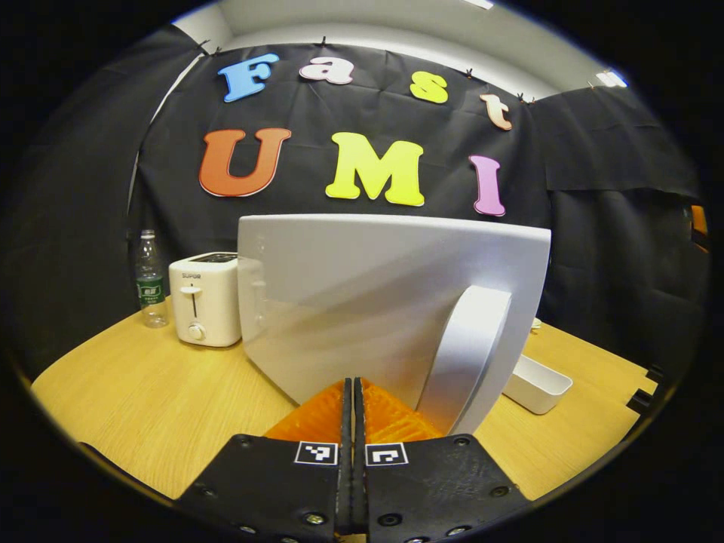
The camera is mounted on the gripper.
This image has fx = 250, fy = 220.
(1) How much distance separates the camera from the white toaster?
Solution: about 31.5 centimetres
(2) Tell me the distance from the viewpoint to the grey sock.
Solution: not found
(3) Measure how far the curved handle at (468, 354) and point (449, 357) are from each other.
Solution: about 0.9 centimetres
